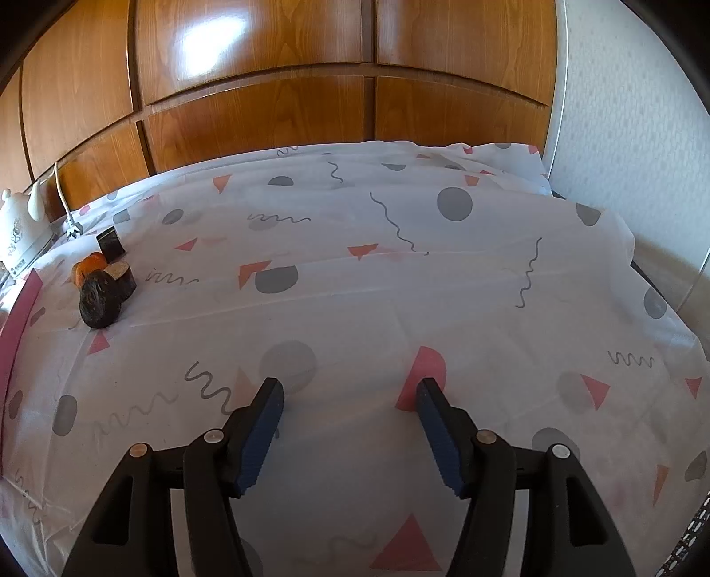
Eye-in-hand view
Query: Need depth of the spot at (265, 206) from the camera. (in millimeters)
Result: 263
Query: Of the spot at (453, 520) and the spot at (421, 198), is the latter farther from the camera? Return a boolean.
Result: True
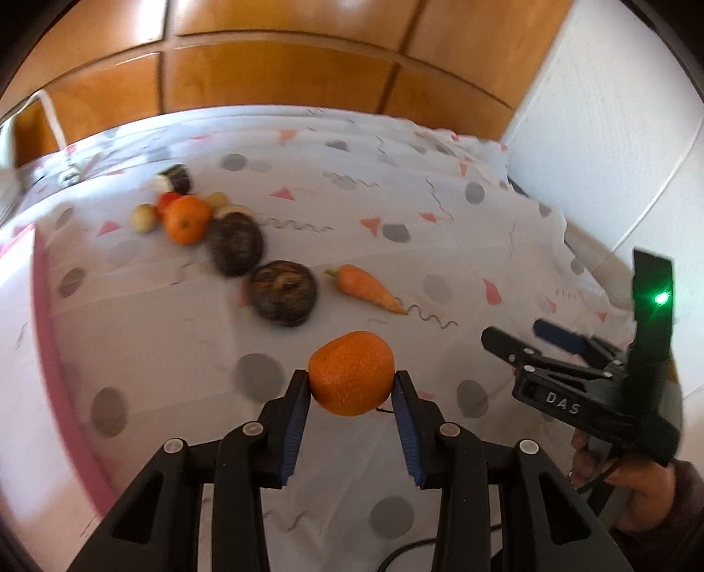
Query: Need depth of the spot at (331, 533) from the camera. (in millimeters)
Result: 105
Query: Of the spot at (303, 471) and the spot at (570, 290), is the latter farther from the camera? Return a boolean.
Result: True
